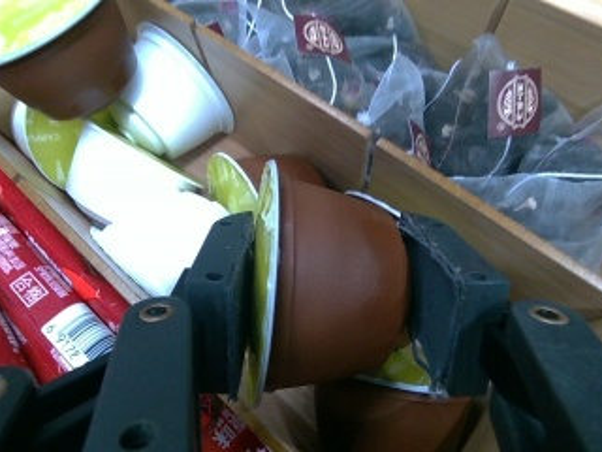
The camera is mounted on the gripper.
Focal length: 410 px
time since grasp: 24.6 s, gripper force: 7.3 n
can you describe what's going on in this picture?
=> a black gripper is holding a brown capsule with a green lid over a wooden box with dividers. more brown and white capsules sit in the same compartment, with tea bags on one side and red packets on the other.
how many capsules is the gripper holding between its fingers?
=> just one
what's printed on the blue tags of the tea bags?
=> the tags are actually dark red, with a round white logo on them.
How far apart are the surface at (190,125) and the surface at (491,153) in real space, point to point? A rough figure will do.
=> 0.11 meters.
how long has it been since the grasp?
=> it's been 24.6 s since the grasp.
